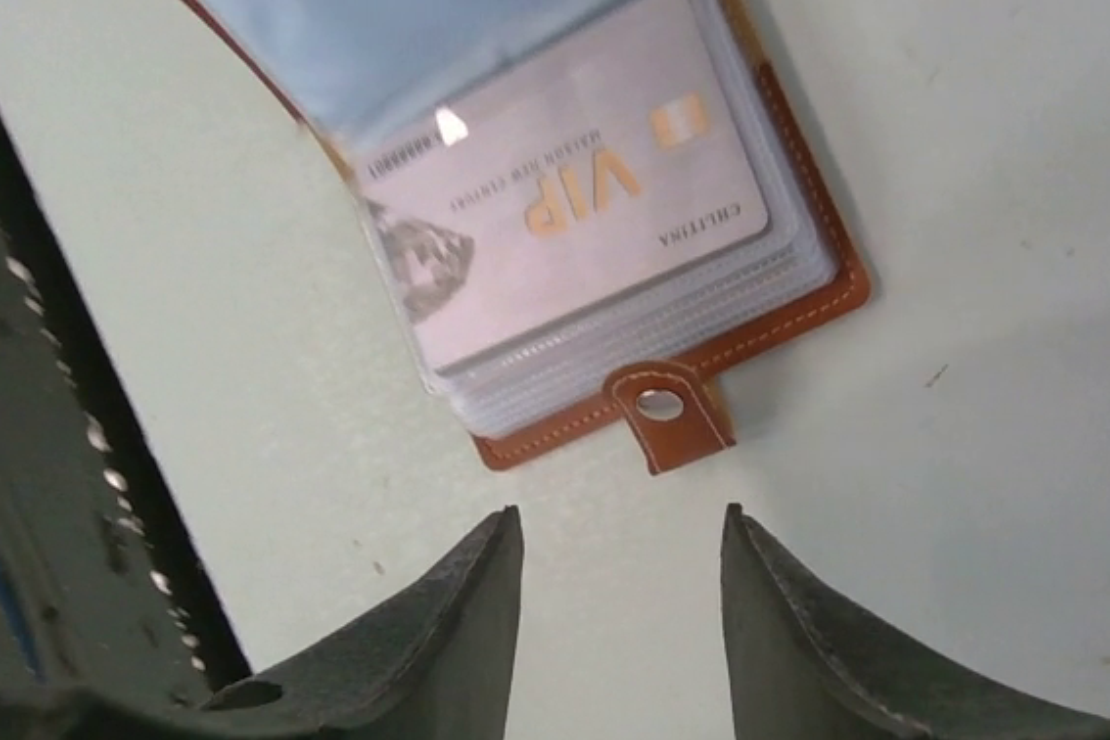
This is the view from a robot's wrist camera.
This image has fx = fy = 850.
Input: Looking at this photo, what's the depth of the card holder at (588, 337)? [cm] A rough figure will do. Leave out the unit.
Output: 19
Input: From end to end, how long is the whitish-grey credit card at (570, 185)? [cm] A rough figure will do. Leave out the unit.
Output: 9
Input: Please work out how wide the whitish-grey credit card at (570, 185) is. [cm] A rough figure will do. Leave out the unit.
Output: 5
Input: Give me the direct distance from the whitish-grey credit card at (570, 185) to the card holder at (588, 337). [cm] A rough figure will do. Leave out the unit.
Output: 3
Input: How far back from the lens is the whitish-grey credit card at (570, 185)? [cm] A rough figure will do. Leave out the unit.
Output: 19
